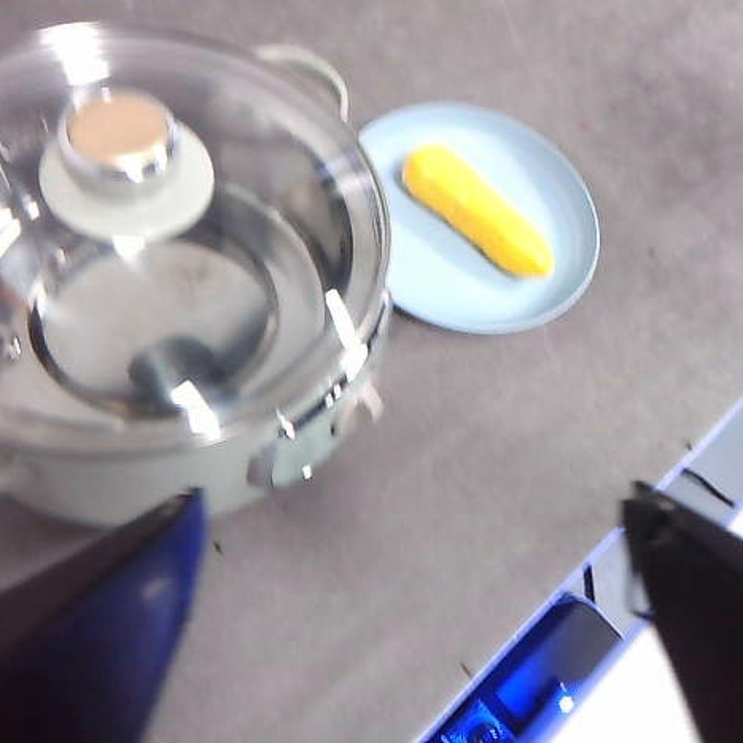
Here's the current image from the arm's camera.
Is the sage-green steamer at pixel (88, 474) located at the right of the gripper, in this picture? nope
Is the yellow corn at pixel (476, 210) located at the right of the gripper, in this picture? yep
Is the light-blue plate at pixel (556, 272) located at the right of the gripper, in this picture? yep
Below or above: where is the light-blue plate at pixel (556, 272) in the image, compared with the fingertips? The light-blue plate at pixel (556, 272) appears above the fingertips in the image.
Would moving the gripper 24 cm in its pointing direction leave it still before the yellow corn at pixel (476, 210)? yep
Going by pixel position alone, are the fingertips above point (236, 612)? Yep.
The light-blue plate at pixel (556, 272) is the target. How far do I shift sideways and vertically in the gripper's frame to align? Shift 104 mm right and 54 mm down.
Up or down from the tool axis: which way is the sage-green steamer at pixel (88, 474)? It's down in the gripper's frame.
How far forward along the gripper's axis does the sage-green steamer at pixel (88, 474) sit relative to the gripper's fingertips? Still 158 mm.
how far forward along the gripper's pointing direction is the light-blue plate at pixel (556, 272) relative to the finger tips 410 mm from the fingertips.
